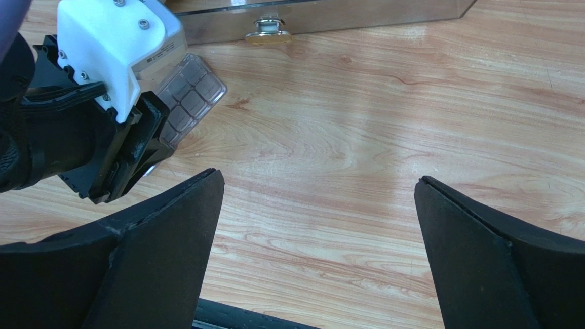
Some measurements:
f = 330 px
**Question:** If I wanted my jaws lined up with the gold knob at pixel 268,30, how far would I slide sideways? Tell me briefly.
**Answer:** Something like 4.2 centimetres to the left.

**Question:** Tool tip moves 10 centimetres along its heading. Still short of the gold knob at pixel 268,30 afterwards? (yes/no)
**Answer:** yes

